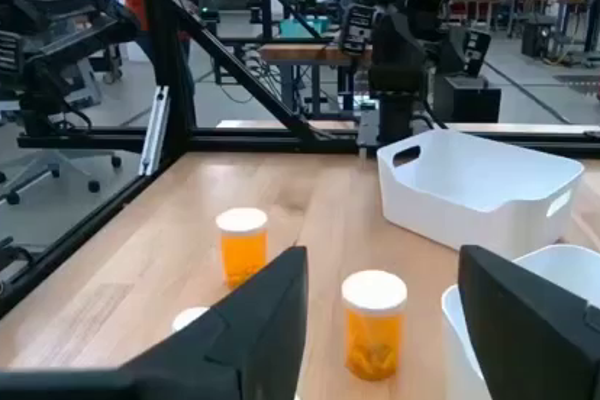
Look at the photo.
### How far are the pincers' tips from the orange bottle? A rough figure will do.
approx 22 cm

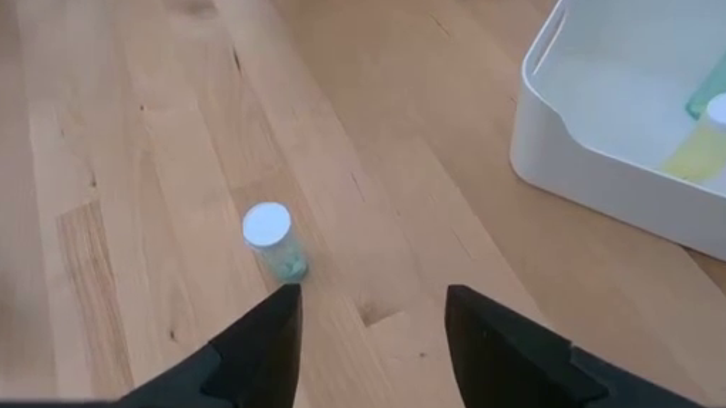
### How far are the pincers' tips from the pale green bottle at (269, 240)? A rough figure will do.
approx 14 cm

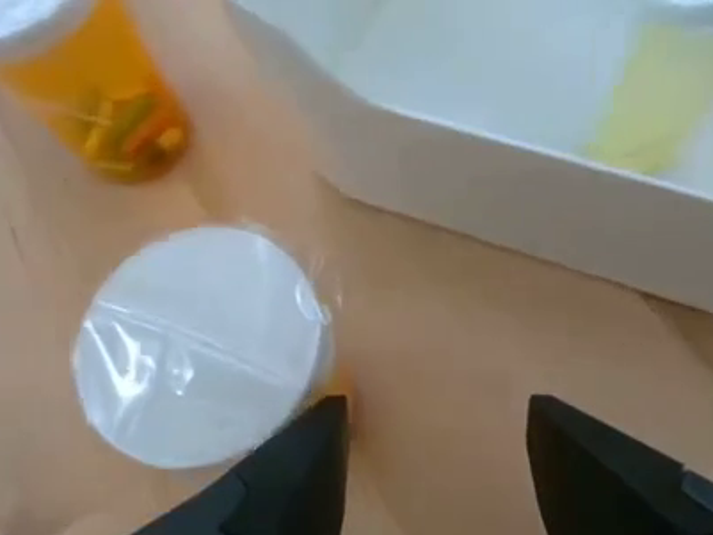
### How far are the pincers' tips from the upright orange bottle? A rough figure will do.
approx 5 cm

